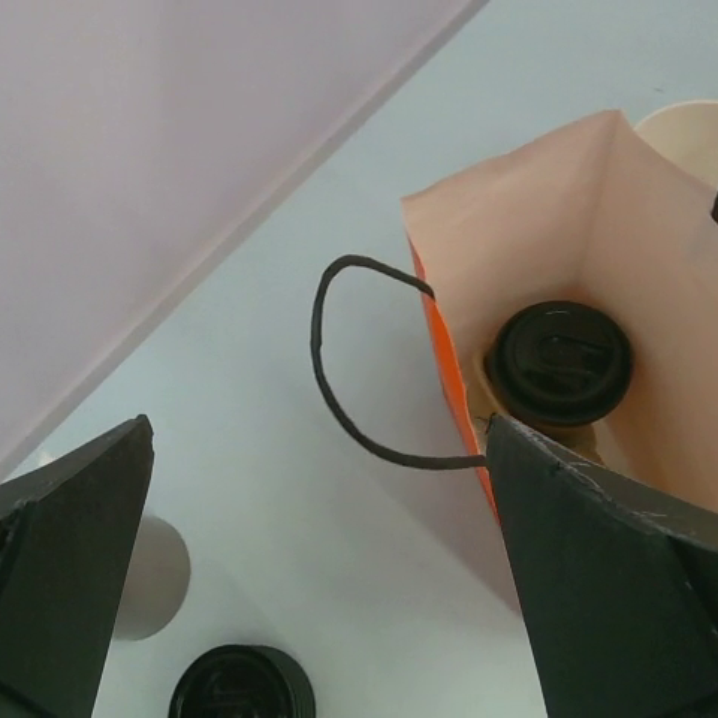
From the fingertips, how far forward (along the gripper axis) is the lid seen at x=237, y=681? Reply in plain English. The fingertips would draw even with the lid seen at x=237, y=681 after a forward move of 0.6 cm.
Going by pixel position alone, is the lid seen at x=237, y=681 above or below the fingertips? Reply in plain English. The lid seen at x=237, y=681 appears below the fingertips in the 2D image.
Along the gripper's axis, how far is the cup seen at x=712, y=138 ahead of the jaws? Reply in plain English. Along where the gripper points, the separation between its tips and the cup seen at x=712, y=138 is 30.8 cm.
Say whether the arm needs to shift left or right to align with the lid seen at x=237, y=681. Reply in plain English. The side of the gripper that the lid seen at x=237, y=681 is on is the left.
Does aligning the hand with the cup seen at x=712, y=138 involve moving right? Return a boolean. True
